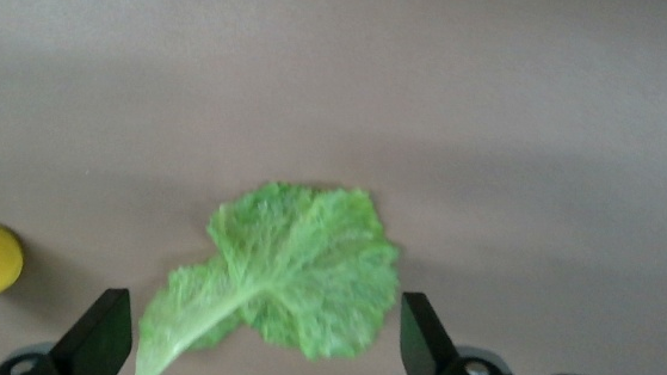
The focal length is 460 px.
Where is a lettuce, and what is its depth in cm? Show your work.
Location: (301, 270)
Opposite edges: (158, 292), (396, 257)
Apparent span = √((396 − 158)² + (292 − 257)²) = 241 px
Real span ≈ 15.5 cm
Distance = focal length × real span / apparent span = 460 × 15.5 / 241 = 29.6 cm
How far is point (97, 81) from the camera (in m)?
0.293
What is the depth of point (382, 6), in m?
0.274
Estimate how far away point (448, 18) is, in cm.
27.2
